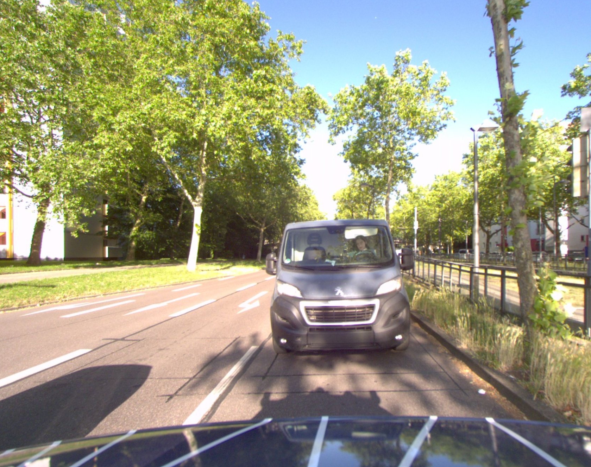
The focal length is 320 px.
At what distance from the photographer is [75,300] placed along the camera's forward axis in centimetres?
1264

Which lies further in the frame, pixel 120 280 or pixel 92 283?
pixel 120 280

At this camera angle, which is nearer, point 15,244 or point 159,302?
point 159,302

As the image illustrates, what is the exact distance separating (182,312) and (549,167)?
381 inches

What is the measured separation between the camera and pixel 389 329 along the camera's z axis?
3889 mm

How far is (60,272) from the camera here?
67.4 ft

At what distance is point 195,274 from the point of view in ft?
72.6

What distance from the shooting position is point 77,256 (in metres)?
39.4

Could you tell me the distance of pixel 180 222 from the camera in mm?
41553

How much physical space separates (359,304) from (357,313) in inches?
4.6

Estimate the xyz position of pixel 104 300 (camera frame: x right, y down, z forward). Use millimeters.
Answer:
(-7509, 2671, 13283)

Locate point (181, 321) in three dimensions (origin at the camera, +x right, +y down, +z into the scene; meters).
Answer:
(-2.99, 2.35, 8.64)

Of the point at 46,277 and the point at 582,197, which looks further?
the point at 46,277

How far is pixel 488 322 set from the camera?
5.63 meters

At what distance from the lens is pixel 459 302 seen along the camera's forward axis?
314 inches

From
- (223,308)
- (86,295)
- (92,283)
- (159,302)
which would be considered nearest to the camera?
(223,308)

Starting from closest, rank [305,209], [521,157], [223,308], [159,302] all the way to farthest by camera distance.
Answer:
[521,157]
[223,308]
[159,302]
[305,209]

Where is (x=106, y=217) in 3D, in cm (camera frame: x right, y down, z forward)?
(-2158, -170, 3939)

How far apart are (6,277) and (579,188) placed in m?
22.8

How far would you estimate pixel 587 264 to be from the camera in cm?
508

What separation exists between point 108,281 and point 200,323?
34.5 feet

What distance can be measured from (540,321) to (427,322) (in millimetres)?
2860

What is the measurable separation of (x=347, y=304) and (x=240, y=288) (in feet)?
43.0
